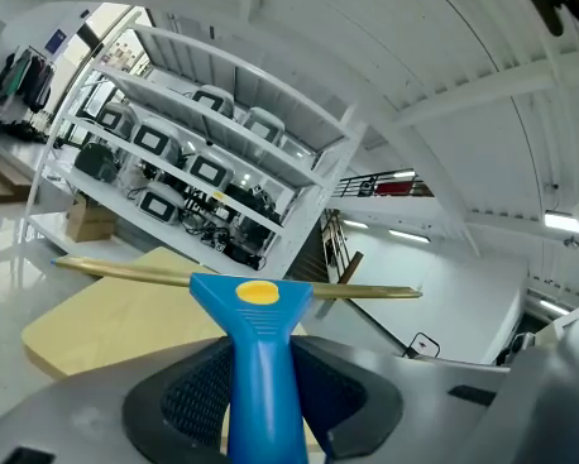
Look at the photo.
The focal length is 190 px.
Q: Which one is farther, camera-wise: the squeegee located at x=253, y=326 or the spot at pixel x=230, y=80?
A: the spot at pixel x=230, y=80
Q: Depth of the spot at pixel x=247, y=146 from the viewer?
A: 4.5 feet
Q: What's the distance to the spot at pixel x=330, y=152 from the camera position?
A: 5.8 feet
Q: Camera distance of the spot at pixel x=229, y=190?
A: 4.6 feet
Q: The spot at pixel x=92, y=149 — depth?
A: 3.2 feet
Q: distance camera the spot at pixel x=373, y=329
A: 12.7 feet
